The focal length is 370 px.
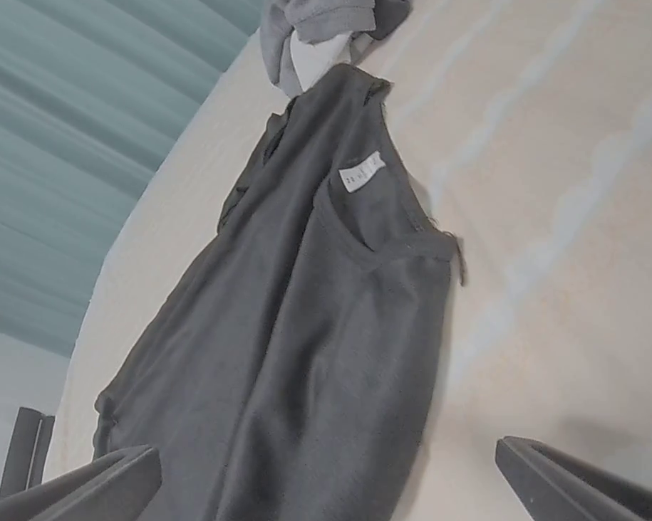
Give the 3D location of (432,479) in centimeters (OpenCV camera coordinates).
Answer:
(4.2, 8.5, 12.8)

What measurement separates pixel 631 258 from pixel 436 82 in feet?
0.605

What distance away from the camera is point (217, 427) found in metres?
0.246

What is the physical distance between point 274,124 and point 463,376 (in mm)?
348

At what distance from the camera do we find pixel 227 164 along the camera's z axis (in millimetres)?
528

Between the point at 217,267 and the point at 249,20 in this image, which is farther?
the point at 249,20

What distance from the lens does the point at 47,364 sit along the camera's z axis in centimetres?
211.5

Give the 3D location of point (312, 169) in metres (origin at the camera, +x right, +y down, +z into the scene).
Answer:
(-0.011, -0.073, 0.293)

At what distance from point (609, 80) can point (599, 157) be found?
4.7 cm

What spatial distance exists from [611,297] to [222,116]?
2.595 ft

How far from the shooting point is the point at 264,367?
8.84 inches

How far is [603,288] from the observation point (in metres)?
0.110

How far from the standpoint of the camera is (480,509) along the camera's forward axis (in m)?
0.109

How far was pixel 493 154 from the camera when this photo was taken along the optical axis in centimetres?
17.5

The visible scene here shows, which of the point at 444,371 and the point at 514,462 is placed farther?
the point at 444,371

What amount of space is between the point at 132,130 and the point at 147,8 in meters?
0.532

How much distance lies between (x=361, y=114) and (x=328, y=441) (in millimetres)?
236

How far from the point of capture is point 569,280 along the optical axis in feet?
0.398

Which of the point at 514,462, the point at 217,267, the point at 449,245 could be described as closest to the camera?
the point at 514,462

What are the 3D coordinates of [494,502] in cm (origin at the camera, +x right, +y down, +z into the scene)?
(5.9, 8.3, 10.6)

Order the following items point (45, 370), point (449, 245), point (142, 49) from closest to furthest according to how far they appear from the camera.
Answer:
point (449, 245) → point (142, 49) → point (45, 370)

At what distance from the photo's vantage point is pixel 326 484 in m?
0.157

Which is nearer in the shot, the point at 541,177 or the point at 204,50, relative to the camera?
the point at 541,177
